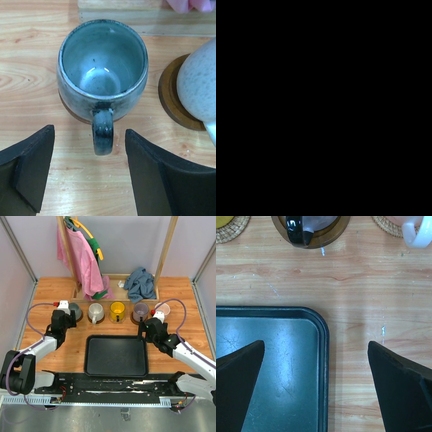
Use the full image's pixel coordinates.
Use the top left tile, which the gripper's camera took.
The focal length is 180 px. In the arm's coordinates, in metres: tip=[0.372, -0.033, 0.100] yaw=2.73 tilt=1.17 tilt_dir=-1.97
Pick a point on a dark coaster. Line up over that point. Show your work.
Dark coaster: pixel (170, 96)
Going straight down, the gripper lands at: (89, 132)
Error right in the image ≈ 0.104 m
Error up in the image ≈ 0.062 m
Image right, in the arm's axes = (cos(yaw), sin(yaw)) = (cos(2.73), sin(2.73)) = (-0.916, 0.400)
Image up, in the arm's axes = (-sin(yaw), cos(yaw)) = (-0.400, -0.916)
Move = error right × image right + error up × image up = 0.104 × (-0.916, 0.400) + 0.062 × (-0.400, -0.916) = (-0.120, -0.015) m
New position = tip + move = (0.372, -0.033) + (-0.120, -0.015) = (0.252, -0.048) m
Length of the move = √((-0.120)² + (-0.015)²) = 0.121 m
Lined up already (within 0.02 m)? 0.121 ≥ 0.02, so no
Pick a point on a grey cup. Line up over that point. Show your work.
Grey cup: pixel (100, 67)
Going straight down, the gripper lands at: (89, 132)
Error right in the image ≈ 0.011 m
Error up in the image ≈ 0.095 m
Image right, in the arm's axes = (cos(yaw), sin(yaw)) = (cos(2.73), sin(2.73)) = (-0.916, 0.400)
Image up, in the arm's axes = (-sin(yaw), cos(yaw)) = (-0.400, -0.916)
Move = error right × image right + error up × image up = 0.011 × (-0.916, 0.400) + 0.095 × (-0.400, -0.916) = (-0.048, -0.083) m
New position = tip + move = (0.372, -0.033) + (-0.048, -0.083) = (0.324, -0.116) m
Length of the move = √((-0.048)² + (-0.083)²) = 0.096 m
Lined up already (within 0.02 m)? 0.096 ≥ 0.02, so no
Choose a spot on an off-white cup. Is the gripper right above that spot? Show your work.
Off-white cup: pixel (207, 85)
Going straight down, the gripper lands at: (89, 132)
Error right in the image ≈ 0.110 m
Error up in the image ≈ 0.047 m
Image right, in the arm's axes = (cos(yaw), sin(yaw)) = (cos(2.73), sin(2.73)) = (-0.916, 0.400)
Image up, in the arm's axes = (-sin(yaw), cos(yaw)) = (-0.400, -0.916)
Move = error right × image right + error up × image up = 0.110 × (-0.916, 0.400) + 0.047 × (-0.400, -0.916) = (-0.120, 0.001) m
New position = tip + move = (0.372, -0.033) + (-0.120, 0.001) = (0.252, -0.032) m
Length of the move = √((-0.120)² + 0.001²) = 0.120 m
Lined up (within 0.02 m)? 0.120 ≥ 0.02, so no
